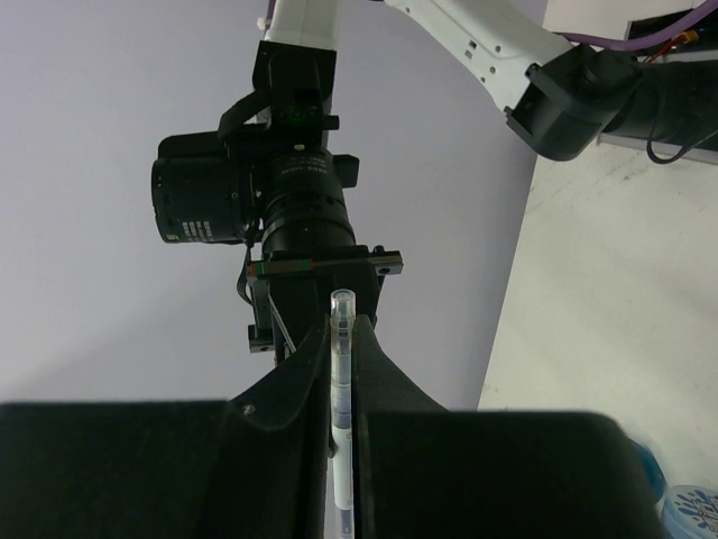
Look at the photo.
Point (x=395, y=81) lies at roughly 641 mm from the camera.
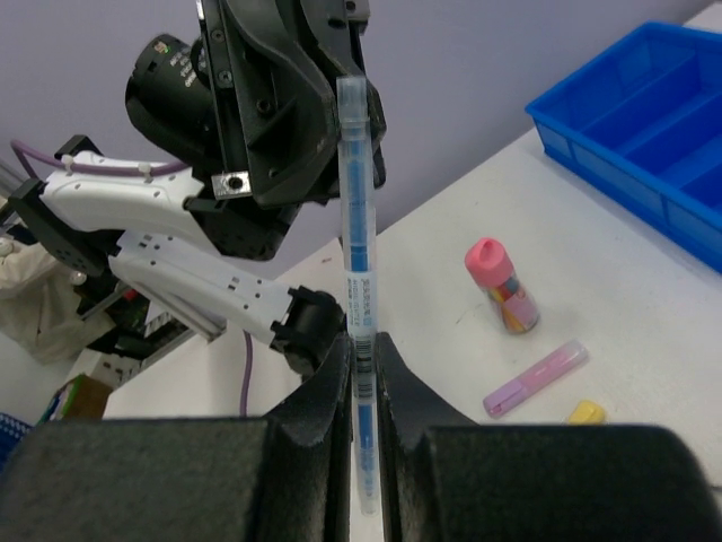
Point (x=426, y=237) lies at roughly 701 mm from the camera.
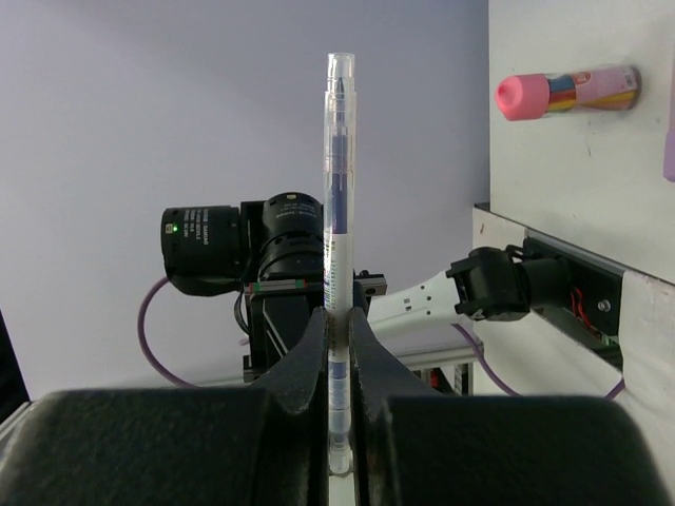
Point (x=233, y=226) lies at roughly 299 mm from the camera.
